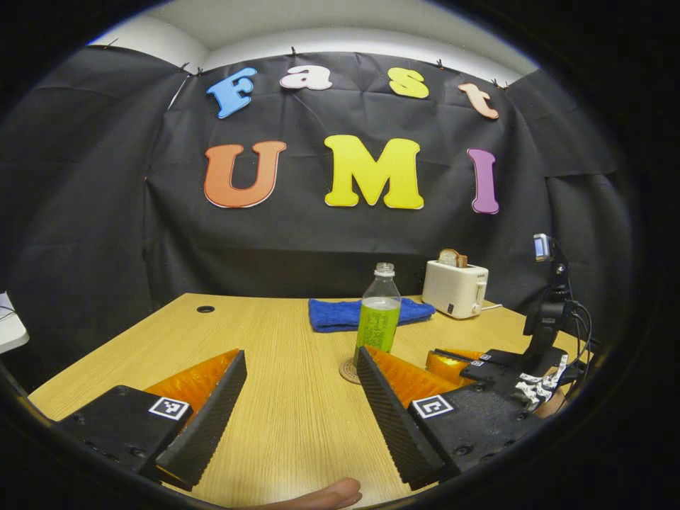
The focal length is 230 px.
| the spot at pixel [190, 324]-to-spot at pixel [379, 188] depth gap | 29 centimetres |
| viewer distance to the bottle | 29 centimetres |
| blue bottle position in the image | not visible |
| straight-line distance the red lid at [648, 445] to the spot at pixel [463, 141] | not found |
